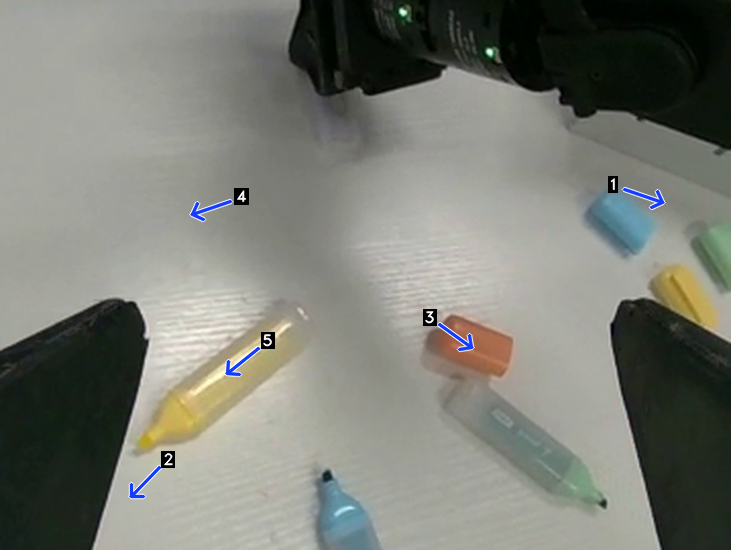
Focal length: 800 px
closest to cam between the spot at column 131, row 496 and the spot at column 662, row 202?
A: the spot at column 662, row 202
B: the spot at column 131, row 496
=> B: the spot at column 131, row 496
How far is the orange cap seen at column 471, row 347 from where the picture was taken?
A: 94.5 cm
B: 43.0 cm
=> B: 43.0 cm
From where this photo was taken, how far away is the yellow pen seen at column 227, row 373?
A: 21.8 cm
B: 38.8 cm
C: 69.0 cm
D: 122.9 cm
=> B: 38.8 cm
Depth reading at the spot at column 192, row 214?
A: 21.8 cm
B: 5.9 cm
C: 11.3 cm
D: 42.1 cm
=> D: 42.1 cm
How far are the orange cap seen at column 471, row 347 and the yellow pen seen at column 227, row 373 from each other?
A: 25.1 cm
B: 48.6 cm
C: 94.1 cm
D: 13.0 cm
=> D: 13.0 cm
